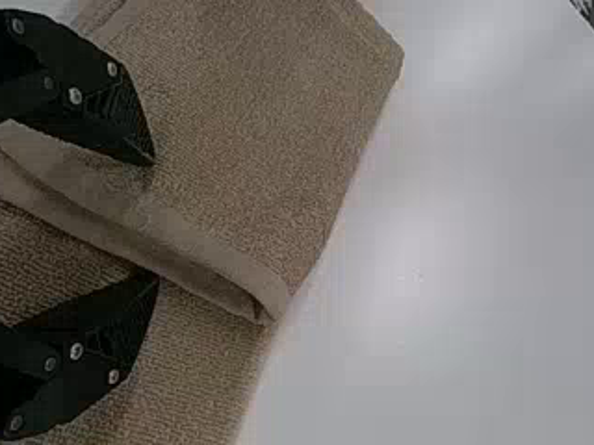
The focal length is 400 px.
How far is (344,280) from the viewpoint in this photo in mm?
248

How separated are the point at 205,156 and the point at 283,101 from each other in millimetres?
68

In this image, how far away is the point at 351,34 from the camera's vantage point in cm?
30.3

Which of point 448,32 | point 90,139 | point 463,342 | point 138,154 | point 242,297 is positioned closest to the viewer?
point 90,139

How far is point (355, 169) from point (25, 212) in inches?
7.48

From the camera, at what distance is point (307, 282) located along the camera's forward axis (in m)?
0.236

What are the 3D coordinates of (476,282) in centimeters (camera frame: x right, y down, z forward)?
(13.9, 4.7, 31.0)

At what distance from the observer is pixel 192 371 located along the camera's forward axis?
191 mm

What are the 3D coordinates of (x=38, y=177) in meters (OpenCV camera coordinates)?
(-0.113, -0.020, 0.176)

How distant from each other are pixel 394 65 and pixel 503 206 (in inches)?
6.21

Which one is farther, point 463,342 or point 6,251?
point 463,342

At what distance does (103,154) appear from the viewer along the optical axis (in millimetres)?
179

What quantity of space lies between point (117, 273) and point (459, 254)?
0.788 feet

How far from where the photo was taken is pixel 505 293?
0.325 metres

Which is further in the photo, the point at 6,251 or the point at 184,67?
the point at 184,67

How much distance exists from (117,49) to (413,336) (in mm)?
244

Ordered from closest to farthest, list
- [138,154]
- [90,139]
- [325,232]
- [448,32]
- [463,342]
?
[90,139], [138,154], [325,232], [463,342], [448,32]

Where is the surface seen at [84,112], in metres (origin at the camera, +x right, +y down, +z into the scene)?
(-0.076, -0.040, 0.144)

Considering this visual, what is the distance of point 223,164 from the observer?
0.727 ft

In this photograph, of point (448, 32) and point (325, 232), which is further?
point (448, 32)

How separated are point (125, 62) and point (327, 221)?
14.2 cm

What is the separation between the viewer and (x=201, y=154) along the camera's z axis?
217mm

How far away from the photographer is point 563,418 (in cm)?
32.3
